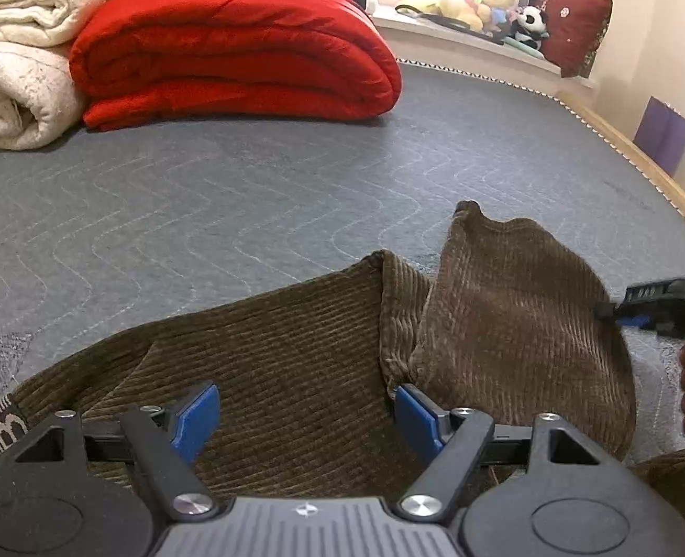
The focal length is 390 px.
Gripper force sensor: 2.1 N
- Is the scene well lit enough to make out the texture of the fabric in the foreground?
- Yes, the lighting is bright enough to show the ribbed texture of the fabric clearly.
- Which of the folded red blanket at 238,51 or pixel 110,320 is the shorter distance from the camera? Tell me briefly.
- Going with pixel 110,320.
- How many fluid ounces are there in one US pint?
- 16 fluid ounces
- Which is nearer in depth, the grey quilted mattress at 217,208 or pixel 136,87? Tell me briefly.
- The nearer one is the grey quilted mattress at 217,208.
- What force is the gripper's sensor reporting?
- The gripper's sensor is reporting a force of 2.1 N.
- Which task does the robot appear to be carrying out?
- It appears to be handling a piece of brown ribbed fabric, possibly to fold it.
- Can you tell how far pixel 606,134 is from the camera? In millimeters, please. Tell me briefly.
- Close to 984 millimetres.
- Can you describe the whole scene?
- A dark brown ribbed garment or cloth lies on a grey quilted surface, with the black and blue jaws of a gripper in front of it and part of another gripper at the right edge. Behind it are a folded red blanket and some cream-coloured bedding. Soft toys, including a panda, sit on a ledge at the back.
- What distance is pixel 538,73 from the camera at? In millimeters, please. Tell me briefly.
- Roughly 1129 millimetres from the viewpoint.
